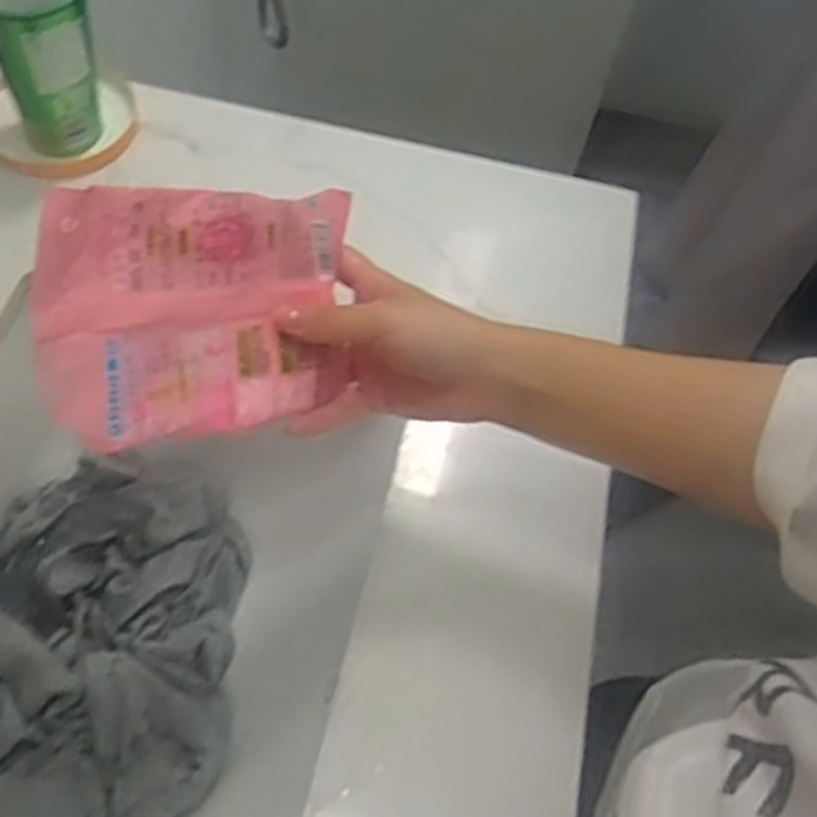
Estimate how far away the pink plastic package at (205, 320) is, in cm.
44.0
